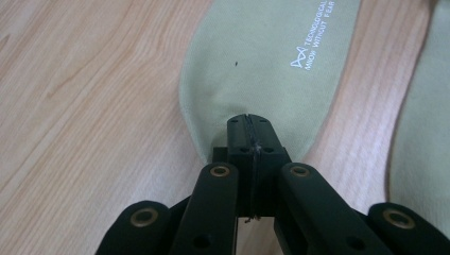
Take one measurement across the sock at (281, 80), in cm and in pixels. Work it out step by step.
Real size ≈ 7.9 cm
Endpoints: (180, 80), (339, 80)
Size in the image = 339 - 180 = 159 px
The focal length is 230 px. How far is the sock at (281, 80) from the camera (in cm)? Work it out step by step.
Distance from the camera = focal length × real size / size in the image = 230 × 7.9 / 159 = 11.4 cm
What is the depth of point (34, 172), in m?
0.124
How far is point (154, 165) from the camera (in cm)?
11.6
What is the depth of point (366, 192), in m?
0.100
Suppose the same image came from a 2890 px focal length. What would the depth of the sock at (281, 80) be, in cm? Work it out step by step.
Distance from the camera = focal length × real size / size in the image = 2890 × 7.9 / 159 = 143.6 cm
